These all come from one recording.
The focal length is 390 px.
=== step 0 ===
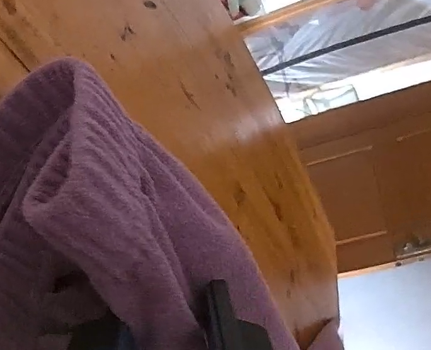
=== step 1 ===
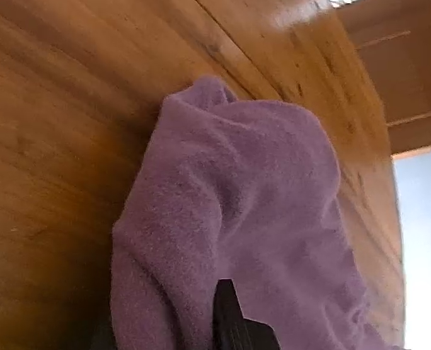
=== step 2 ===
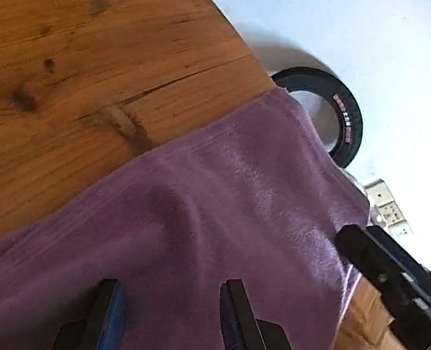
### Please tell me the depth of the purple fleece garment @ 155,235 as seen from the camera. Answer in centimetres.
14.6 centimeters

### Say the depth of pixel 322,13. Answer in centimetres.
114.4 centimeters

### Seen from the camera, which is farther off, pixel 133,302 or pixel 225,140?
Pixel 225,140

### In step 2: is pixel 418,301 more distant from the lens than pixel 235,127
No

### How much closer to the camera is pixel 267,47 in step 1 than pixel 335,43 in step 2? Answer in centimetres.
95.1 centimeters

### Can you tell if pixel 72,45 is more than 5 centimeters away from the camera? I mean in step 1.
Yes

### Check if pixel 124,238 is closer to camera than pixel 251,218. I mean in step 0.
Yes

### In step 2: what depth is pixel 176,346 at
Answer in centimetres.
13.3 centimeters

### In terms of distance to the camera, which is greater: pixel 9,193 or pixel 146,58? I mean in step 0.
Pixel 146,58

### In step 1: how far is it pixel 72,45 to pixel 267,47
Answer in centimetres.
14.9 centimeters

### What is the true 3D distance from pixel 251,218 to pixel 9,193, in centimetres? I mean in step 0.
27.2 centimeters

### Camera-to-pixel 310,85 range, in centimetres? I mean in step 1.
27.6 centimeters

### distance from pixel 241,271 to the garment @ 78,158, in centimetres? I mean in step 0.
6.9 centimeters

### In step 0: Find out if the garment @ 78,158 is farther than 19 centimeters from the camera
No

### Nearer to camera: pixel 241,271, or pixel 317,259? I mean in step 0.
Pixel 241,271

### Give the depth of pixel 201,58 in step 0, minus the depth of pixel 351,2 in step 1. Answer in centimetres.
-156.3 centimeters

